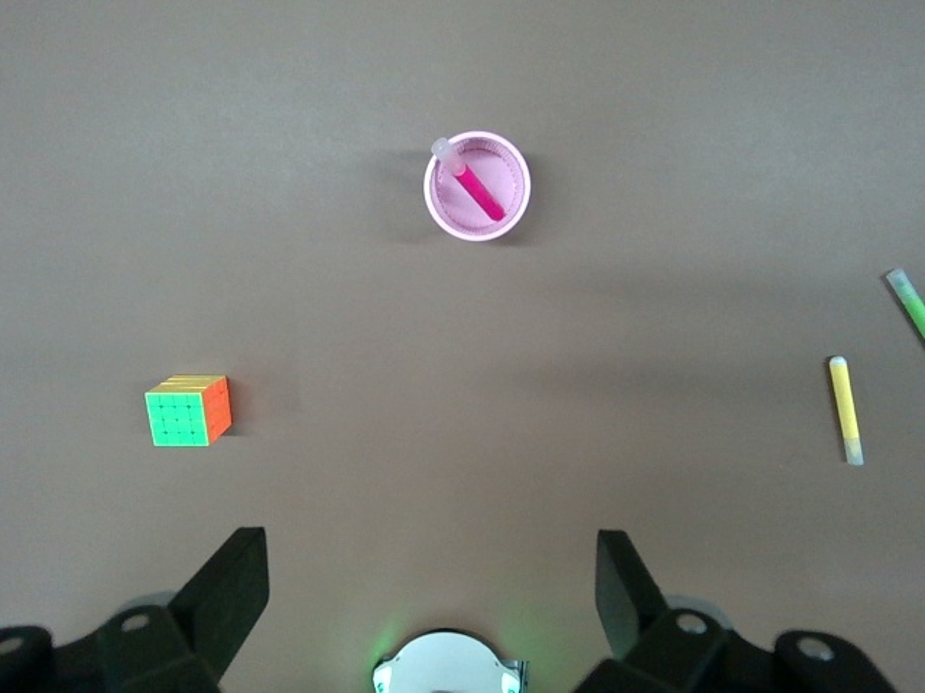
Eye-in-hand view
[request] From the tips of the fingers, how far is it to the pink cup at [441, 215]? In centimetres, please.
[reply] Roughly 37.7 cm.
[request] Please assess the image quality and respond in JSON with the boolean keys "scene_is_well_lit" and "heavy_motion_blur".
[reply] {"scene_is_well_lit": true, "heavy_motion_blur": false}
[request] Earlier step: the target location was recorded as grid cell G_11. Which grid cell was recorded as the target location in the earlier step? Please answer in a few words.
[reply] Grid cell G_11
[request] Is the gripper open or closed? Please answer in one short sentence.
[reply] The gripper is open, with its two fingers spread apart.
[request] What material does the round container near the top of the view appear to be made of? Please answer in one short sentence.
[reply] The round container appears to be made of plastic.
[request] Where does the pink marker at [477, 186] lie vertically with respect to the gripper's line of approach, according to the wrist camera? In centimetres, please.
[reply] Shift 18.1 cm up to line up.
